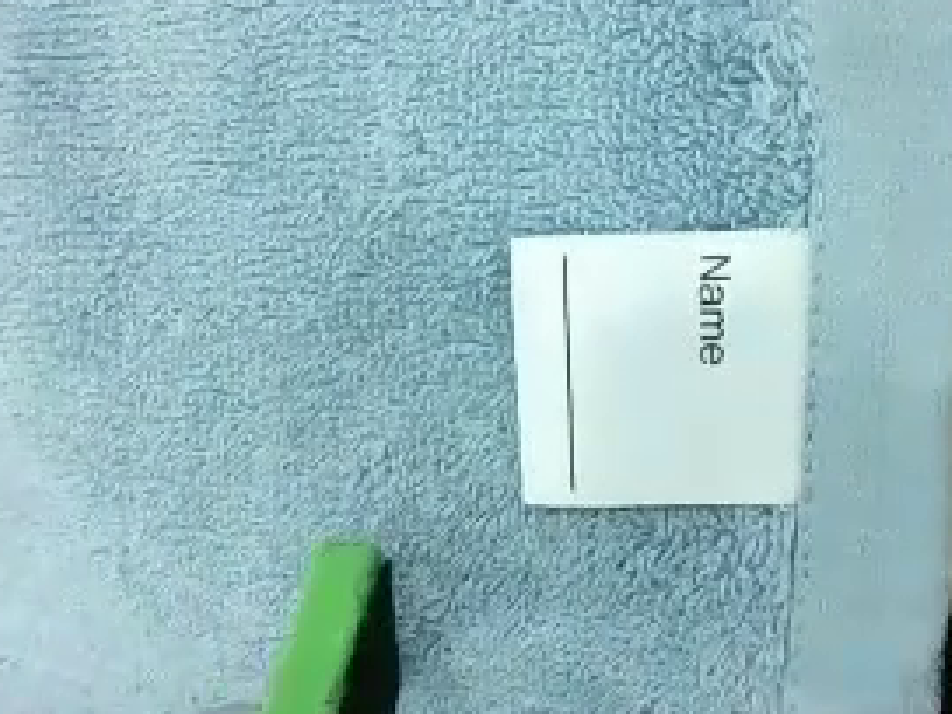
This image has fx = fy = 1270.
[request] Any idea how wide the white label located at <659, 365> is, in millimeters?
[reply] 33
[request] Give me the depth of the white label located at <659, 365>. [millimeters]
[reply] 141
